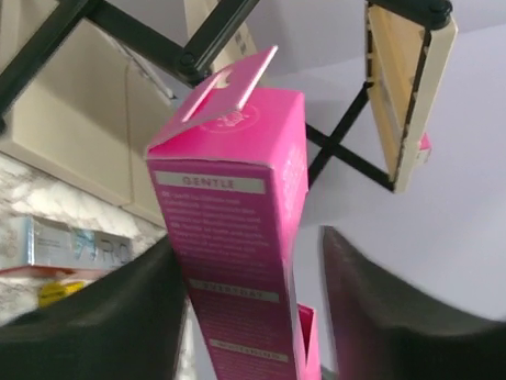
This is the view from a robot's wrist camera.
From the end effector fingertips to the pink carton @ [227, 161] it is 0.06 m.
